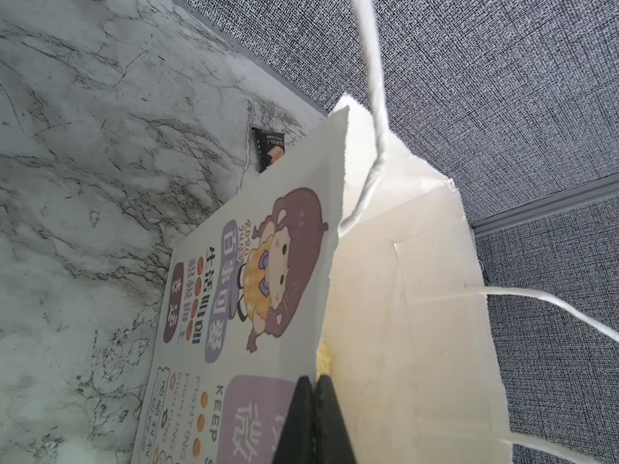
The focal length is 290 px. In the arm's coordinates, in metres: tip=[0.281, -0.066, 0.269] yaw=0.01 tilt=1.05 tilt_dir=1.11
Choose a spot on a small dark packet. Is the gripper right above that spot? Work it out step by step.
Small dark packet: at (269, 139)
Where the gripper would land: (256, 387)
Offset right in the picture ~ 0.118 m
Offset up in the picture ~ 0.303 m
Picture right, in the arm's axes = (cos(yaw), sin(yaw)) = (cos(0.01), sin(0.01)) = (1.000, 0.010)
Picture up, in the arm's axes = (-sin(yaw), cos(yaw)) = (-0.010, 1.000)
Move = offset right * picture right + offset up * picture up = 0.118 * (1.000, 0.010) + 0.303 * (-0.010, 1.000) = (0.115, 0.304) m
Target = tip + move = (0.281, -0.066) + (0.115, 0.304) = (0.396, 0.238) m
Distance to move = sqrt(0.115**2 + 0.304**2) = 0.325 m
Lined up (within 0.02 m)? 0.325 >= 0.02, so no
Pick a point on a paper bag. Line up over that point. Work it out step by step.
Paper bag: at (269, 284)
Where the gripper would land: (256, 387)
Offset right in the picture ~ -0.006 m, ignoring height (the point only appears right of the landing spot because of the viewpoint)
Offset up in the picture ~ 0.035 m
Picture right, in the arm's axes = (cos(yaw), sin(yaw)) = (cos(0.01), sin(0.01)) = (1.000, 0.010)
Picture up, in the arm's axes = (-sin(yaw), cos(yaw)) = (-0.010, 1.000)
Move = offset right * picture right + offset up * picture up = -0.006 * (1.000, 0.010) + 0.035 * (-0.010, 1.000) = (-0.006, 0.035) m
Target = tip + move = (0.281, -0.066) + (-0.006, 0.035) = (0.275, -0.031) m
Distance to move = sqrt((-0.006)**2 + 0.035**2) = 0.036 m
Lined up before moving (within 0.02 m)? 0.036 >= 0.02, so no
